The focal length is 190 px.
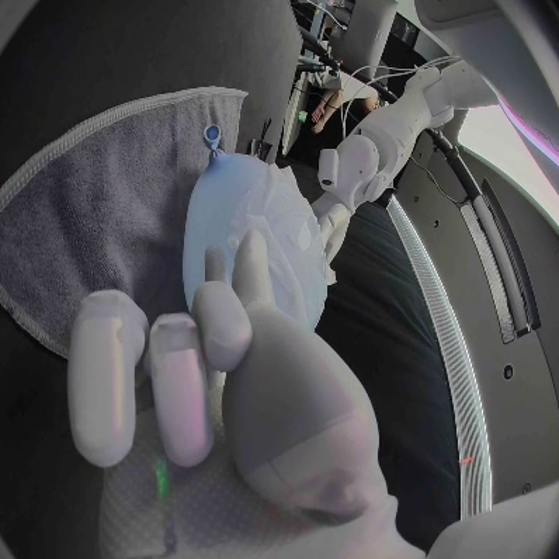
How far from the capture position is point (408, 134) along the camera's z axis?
12.19 inches

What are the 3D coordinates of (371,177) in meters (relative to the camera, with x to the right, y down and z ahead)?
(0.171, -0.152, 0.314)

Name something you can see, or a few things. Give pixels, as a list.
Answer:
- knot [214, 134]

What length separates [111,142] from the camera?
75mm

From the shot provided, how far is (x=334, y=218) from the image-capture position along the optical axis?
323mm

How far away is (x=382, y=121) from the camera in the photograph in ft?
1.073

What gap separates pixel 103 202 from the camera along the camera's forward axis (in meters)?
0.078

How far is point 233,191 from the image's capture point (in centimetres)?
15.6

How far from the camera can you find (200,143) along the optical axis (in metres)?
0.178

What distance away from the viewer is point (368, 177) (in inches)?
12.27
